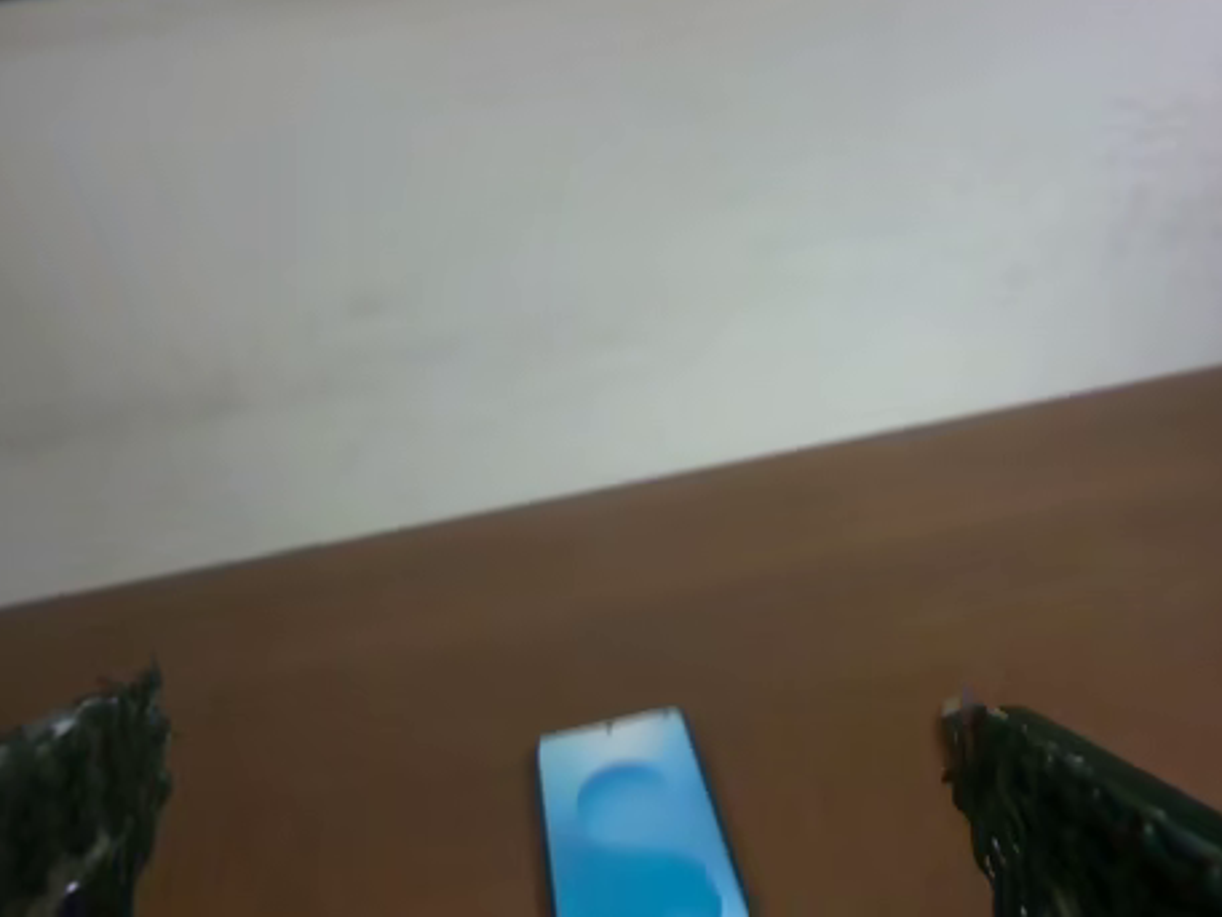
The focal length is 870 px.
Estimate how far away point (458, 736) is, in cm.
45.2
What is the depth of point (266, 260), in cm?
56.6
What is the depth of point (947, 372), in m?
0.663
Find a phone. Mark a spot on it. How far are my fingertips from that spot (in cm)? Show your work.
Where the fingertips would meet: at (570, 744), depth ≈ 9.5 cm
Phone: at (640, 862), depth ≈ 36.5 cm
Ahead = object depth − fingertip depth = 36.5 − 9.5 = 27.0 cm
Right of the fingertips ≈ 2.7 cm
Down from the fingertips ≈ 14.6 cm
Distance = √(ahead² + right² + down²) = √(27.0² + 2.7² + 14.6²) = 30.8 cm
